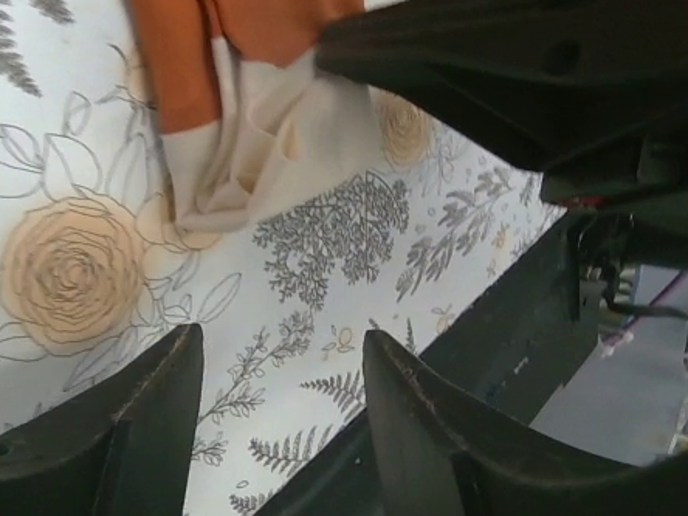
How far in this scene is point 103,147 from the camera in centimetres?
15.1

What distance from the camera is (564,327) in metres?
0.427

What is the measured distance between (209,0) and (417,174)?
128mm

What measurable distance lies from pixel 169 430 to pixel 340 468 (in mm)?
159

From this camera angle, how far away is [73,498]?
0.060 m

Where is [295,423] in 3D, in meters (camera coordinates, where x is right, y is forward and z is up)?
(-0.018, 0.226, -0.062)

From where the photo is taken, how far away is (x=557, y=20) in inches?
5.64

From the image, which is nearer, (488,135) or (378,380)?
(378,380)

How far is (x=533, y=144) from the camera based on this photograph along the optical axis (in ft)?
0.643

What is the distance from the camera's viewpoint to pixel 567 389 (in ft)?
1.482

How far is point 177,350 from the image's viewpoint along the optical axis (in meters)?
0.119

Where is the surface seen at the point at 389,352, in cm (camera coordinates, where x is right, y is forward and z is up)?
(0.9, 12.2, -1.9)

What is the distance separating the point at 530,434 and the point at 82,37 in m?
0.131

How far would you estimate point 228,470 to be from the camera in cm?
20.3

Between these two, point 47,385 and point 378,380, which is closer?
point 378,380

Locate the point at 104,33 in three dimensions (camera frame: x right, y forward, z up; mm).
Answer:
(-59, 146, 56)

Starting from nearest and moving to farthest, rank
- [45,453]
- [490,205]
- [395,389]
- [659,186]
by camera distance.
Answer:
[45,453] < [395,389] < [659,186] < [490,205]

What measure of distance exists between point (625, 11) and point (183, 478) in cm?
13.2

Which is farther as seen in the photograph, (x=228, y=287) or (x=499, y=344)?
(x=499, y=344)

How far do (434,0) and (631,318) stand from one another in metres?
0.443

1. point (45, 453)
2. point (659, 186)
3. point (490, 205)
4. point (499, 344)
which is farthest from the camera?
point (499, 344)

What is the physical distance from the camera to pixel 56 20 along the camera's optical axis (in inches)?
5.38

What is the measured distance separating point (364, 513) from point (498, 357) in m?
0.126
